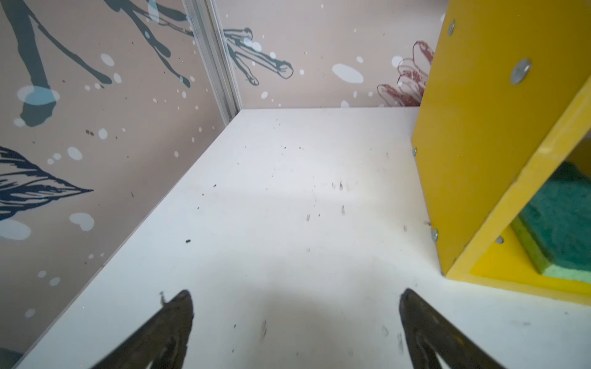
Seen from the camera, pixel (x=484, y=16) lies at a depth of 14.5 centimeters.
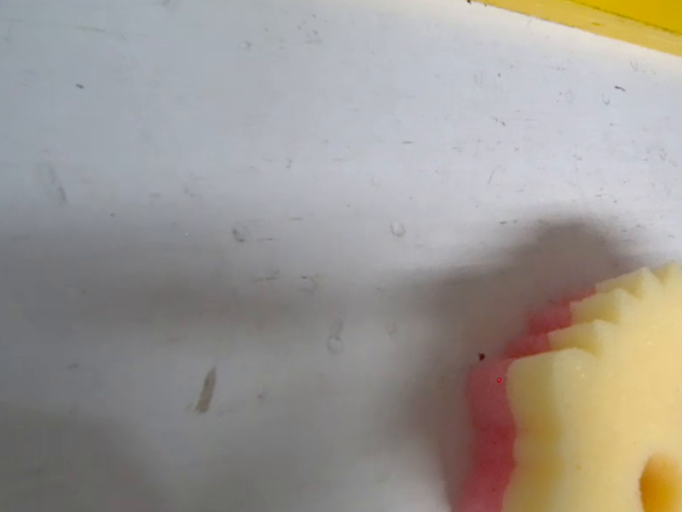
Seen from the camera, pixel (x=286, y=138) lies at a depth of 15.2 centimeters.
